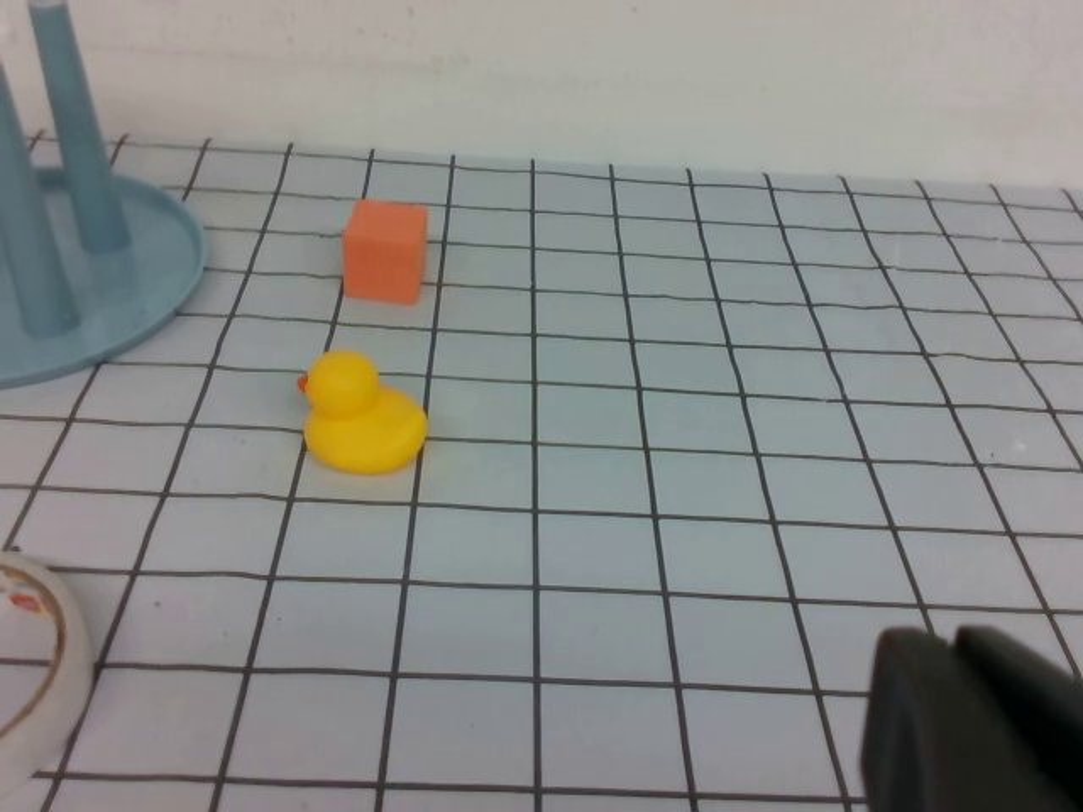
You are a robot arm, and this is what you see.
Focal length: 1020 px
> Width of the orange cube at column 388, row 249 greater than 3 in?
No.
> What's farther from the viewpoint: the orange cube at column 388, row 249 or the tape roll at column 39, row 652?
orange cube
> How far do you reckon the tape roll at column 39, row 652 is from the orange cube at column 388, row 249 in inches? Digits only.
9.2
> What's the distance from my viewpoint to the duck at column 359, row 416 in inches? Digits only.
15.9
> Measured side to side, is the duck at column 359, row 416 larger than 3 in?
No.
